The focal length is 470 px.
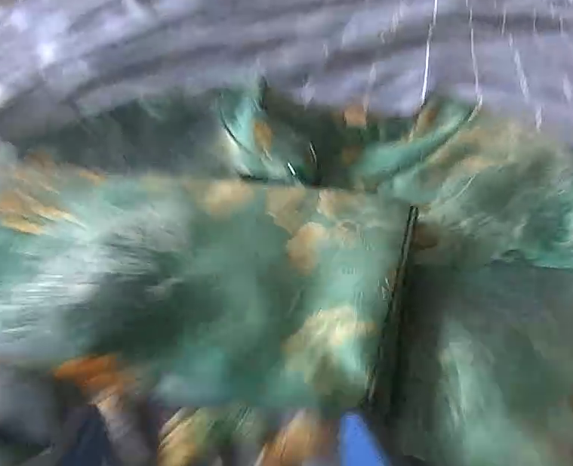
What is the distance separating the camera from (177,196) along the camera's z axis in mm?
228

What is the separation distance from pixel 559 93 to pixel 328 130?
26.1cm

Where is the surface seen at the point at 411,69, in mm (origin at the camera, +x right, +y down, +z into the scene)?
(118, -151, 401)

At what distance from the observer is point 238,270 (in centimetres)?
19.1

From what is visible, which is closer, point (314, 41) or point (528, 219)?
point (528, 219)

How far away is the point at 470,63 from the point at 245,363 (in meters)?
0.387

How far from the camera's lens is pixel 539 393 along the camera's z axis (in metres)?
0.153

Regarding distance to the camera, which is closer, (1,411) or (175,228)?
(1,411)

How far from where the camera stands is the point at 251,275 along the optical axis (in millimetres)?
189

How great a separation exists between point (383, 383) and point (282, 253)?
0.228ft

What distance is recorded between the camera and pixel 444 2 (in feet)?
1.922

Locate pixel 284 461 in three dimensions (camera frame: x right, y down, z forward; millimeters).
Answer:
(1, 77, 144)

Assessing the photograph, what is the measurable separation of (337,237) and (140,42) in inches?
15.76

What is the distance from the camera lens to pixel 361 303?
0.172 meters

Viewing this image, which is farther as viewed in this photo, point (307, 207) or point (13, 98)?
point (13, 98)

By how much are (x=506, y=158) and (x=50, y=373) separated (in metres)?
0.257

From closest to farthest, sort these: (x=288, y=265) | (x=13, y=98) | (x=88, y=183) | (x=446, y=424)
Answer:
1. (x=446, y=424)
2. (x=288, y=265)
3. (x=88, y=183)
4. (x=13, y=98)

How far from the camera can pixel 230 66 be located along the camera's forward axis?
419 millimetres

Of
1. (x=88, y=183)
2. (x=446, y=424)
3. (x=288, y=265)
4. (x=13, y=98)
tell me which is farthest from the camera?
(x=13, y=98)

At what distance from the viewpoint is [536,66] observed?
0.421 metres

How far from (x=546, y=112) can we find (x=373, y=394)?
0.320 meters

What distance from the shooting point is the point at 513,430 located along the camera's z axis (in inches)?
5.64

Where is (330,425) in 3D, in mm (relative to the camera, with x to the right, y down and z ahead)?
(17, 66, 151)
